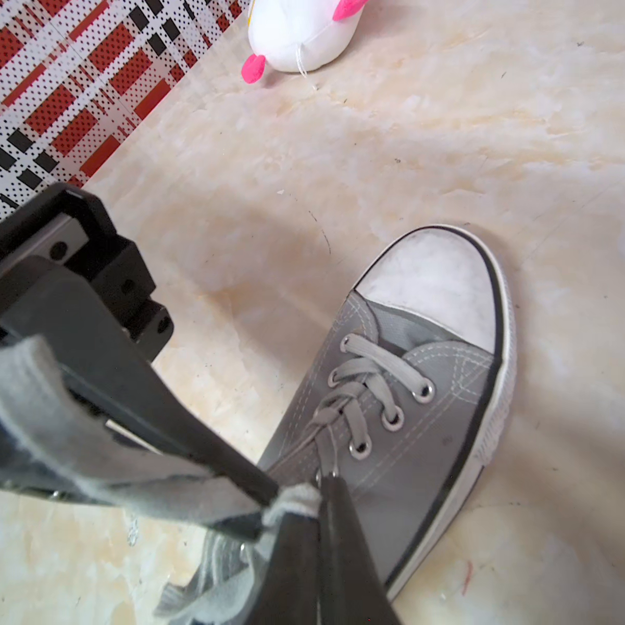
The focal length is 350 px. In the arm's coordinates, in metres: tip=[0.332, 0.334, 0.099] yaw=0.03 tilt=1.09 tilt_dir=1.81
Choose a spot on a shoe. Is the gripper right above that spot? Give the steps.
Shoe: pixel (393, 420)
Where the gripper would land: (364, 521)
Gap right in the picture ~ 0.016 m
Gap up in the picture ~ 0.033 m
Picture right, in the arm's axes = (cos(yaw), sin(yaw)) = (cos(0.03), sin(0.03)) = (1.000, 0.030)
Picture up, in the arm's axes = (-sin(yaw), cos(yaw)) = (-0.030, 1.000)
Move = gap right * picture right + gap up * picture up = 0.016 * (1.000, 0.030) + 0.033 * (-0.030, 1.000) = (0.015, 0.033) m
New position = tip + move = (0.332, 0.334) + (0.015, 0.033) = (0.347, 0.367) m
Length of the move = sqrt(0.015**2 + 0.033**2) = 0.036 m
Lined up (within 0.02 m)? 0.036 >= 0.02, so no
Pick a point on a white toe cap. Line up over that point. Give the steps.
White toe cap: pixel (428, 276)
Where the gripper would land: (364, 521)
Gap right in the picture ~ 0.040 m
Gap up in the picture ~ 0.094 m
Picture right, in the arm's axes = (cos(yaw), sin(yaw)) = (cos(0.03), sin(0.03)) = (1.000, 0.030)
Picture up, in the arm's axes = (-sin(yaw), cos(yaw)) = (-0.030, 1.000)
Move = gap right * picture right + gap up * picture up = 0.040 * (1.000, 0.030) + 0.094 * (-0.030, 1.000) = (0.037, 0.095) m
New position = tip + move = (0.332, 0.334) + (0.037, 0.095) = (0.369, 0.429) m
Length of the move = sqrt(0.037**2 + 0.095**2) = 0.102 m
Lined up already (within 0.02 m)? 0.102 >= 0.02, so no
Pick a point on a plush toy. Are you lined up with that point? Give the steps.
Plush toy: pixel (299, 31)
Where the gripper would land: (364, 521)
Gap right in the picture ~ -0.024 m
Gap up in the picture ~ 0.352 m
Picture right, in the arm's axes = (cos(yaw), sin(yaw)) = (cos(0.03), sin(0.03)) = (1.000, 0.030)
Picture up, in the arm's axes = (-sin(yaw), cos(yaw)) = (-0.030, 1.000)
Move = gap right * picture right + gap up * picture up = -0.024 * (1.000, 0.030) + 0.352 * (-0.030, 1.000) = (-0.035, 0.351) m
New position = tip + move = (0.332, 0.334) + (-0.035, 0.351) = (0.297, 0.685) m
Length of the move = sqrt((-0.035)**2 + 0.351**2) = 0.353 m
Lined up (within 0.02 m)? 0.353 >= 0.02, so no
